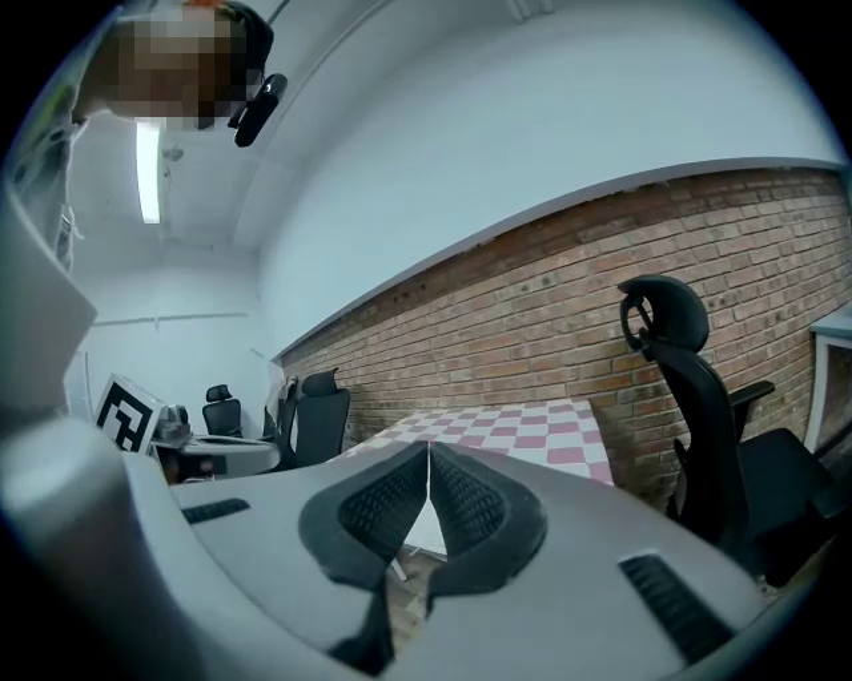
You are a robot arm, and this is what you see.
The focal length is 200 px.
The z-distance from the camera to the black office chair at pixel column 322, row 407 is 116 centimetres.
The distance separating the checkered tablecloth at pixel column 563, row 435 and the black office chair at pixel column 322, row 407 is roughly 126 centimetres.
